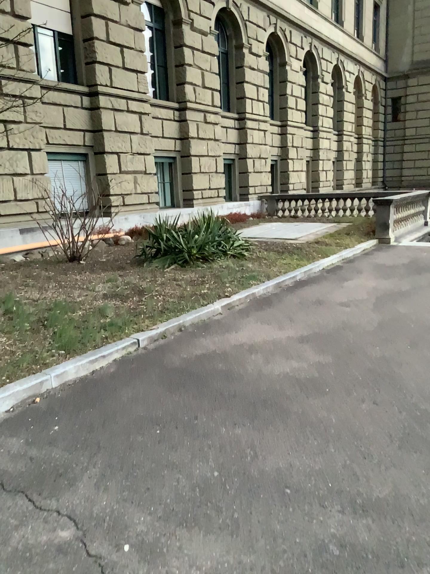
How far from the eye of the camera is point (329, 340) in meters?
4.54

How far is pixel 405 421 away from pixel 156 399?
1.69m

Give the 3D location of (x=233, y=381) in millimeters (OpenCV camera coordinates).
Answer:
(147, 783, 3721)

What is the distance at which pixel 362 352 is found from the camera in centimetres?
425

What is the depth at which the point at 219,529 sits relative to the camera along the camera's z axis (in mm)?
2166

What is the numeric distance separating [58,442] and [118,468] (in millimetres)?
507

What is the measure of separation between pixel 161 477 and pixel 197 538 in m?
0.49

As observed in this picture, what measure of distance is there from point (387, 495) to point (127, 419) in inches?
64.6

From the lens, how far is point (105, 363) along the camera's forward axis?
4094 millimetres

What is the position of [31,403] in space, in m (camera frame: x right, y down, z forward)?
(-1.31, 0.88, 3.41)

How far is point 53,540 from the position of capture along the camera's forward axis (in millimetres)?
2105

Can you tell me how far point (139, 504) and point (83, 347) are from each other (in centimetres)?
218

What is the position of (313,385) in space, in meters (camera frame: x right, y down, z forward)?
(0.75, 0.80, 3.62)

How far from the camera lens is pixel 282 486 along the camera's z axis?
2455mm

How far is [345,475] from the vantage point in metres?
2.54

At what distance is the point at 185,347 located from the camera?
4.46 m

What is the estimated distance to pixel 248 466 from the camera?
8.64 ft
